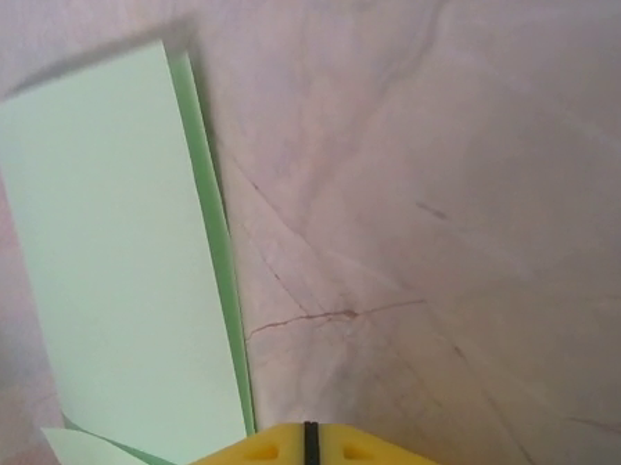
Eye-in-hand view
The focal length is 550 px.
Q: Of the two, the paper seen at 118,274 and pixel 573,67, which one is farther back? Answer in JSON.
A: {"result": "paper seen at 118,274"}
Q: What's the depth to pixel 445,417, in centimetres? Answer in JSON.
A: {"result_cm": 8.2}
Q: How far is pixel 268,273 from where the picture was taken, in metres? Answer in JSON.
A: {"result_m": 0.101}
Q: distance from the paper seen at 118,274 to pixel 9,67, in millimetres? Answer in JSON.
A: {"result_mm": 69}
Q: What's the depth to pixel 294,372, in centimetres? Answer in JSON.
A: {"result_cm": 10.2}
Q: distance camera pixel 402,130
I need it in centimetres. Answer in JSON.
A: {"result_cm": 7.7}
